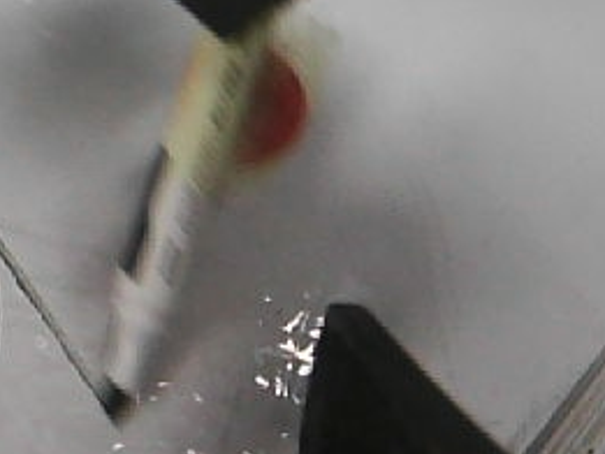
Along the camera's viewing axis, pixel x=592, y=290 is 0.38 m out.
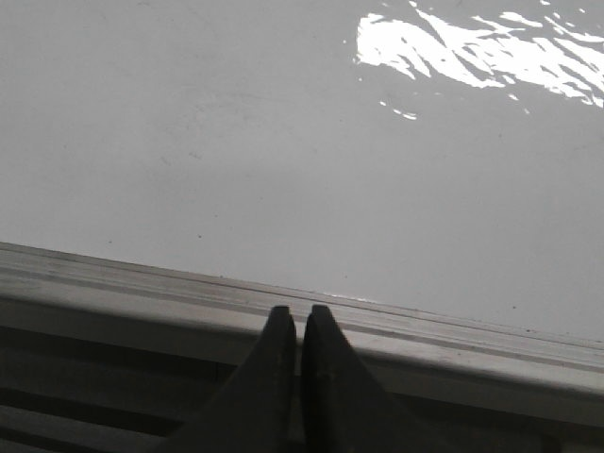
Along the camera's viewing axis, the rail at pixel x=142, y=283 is 0.19 m out.
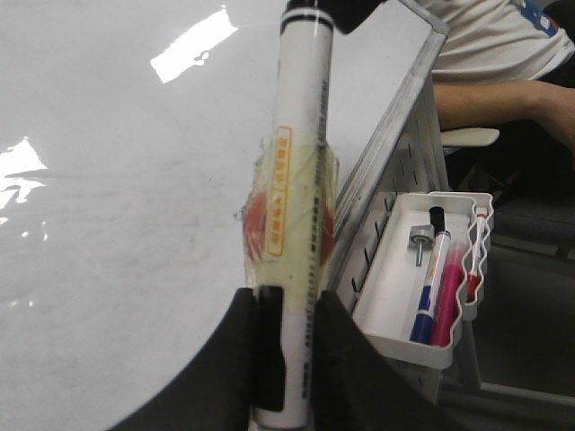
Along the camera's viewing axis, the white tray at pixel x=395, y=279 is 0.43 m out.
